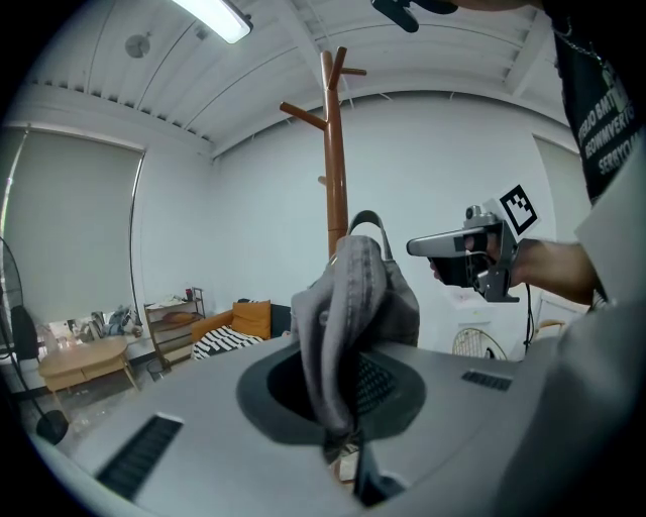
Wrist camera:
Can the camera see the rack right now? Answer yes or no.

Yes

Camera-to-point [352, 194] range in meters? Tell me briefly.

Close to 1.229 m.

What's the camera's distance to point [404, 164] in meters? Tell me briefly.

1.066 m from the camera.

